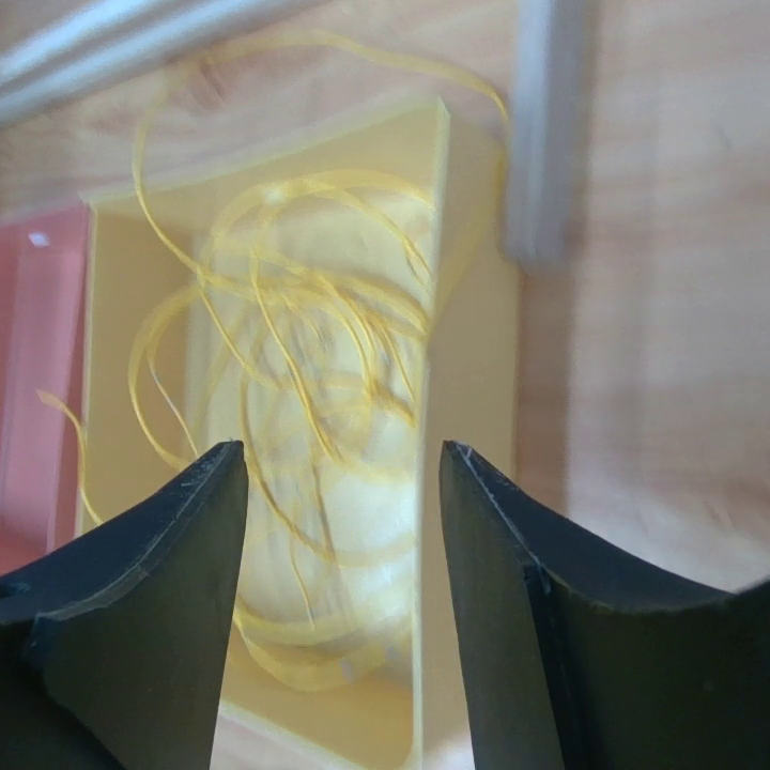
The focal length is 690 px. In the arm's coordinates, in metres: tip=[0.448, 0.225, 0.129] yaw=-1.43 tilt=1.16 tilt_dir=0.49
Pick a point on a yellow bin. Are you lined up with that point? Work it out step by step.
Yellow bin: at (462, 209)
Spot straight below the gripper: (541, 470)
Error right in the image ≈ -0.001 m
Error up in the image ≈ 0.078 m
Image right, in the arm's axes = (cos(yaw), sin(yaw)) = (cos(-1.43), sin(-1.43)) = (0.140, -0.990)
Image up, in the arm's axes = (-sin(yaw), cos(yaw)) = (0.990, 0.140)
Move = error right × image right + error up × image up = -0.001 × (0.140, -0.990) + 0.078 × (0.990, 0.140) = (0.077, 0.012) m
Goal = tip + move = (0.448, 0.225) + (0.077, 0.012) = (0.525, 0.237) m
Distance to move = √(0.077² + 0.012²) = 0.078 m
Lined up (within 0.02 m)? 0.078 ≥ 0.02, so no
